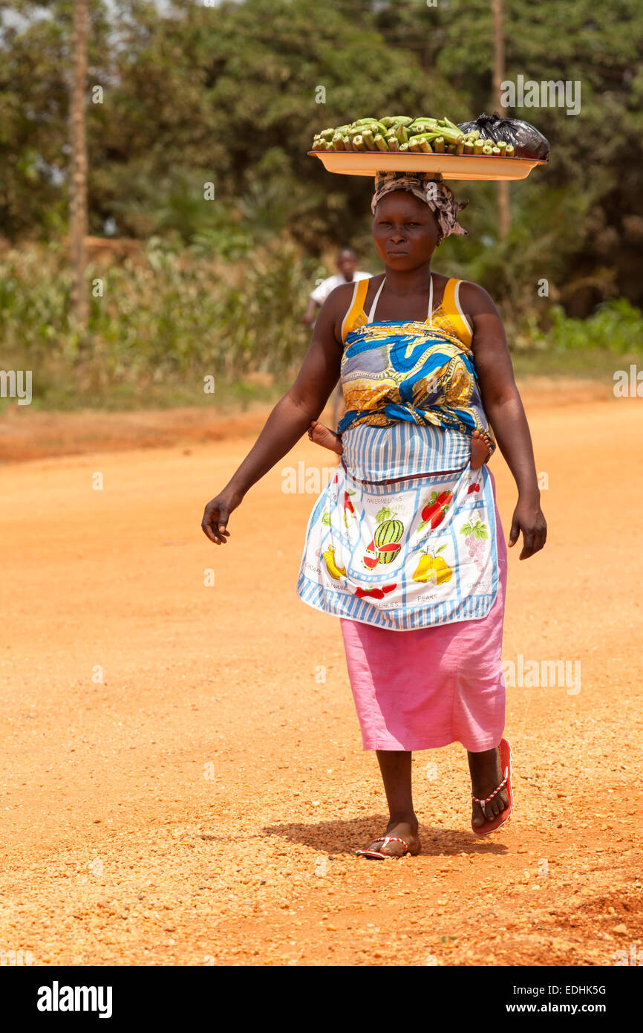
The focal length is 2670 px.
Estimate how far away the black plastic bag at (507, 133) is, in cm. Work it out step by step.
Edges: (462, 122), (546, 160)
Actual size ≈ 25.1 cm
Apparent size = √((546 − 462)² + (160 − 122)²) = 92 px
Distance = focal length × actual size / apparent size = 2670 × 25.1 / 92 = 728.4 cm
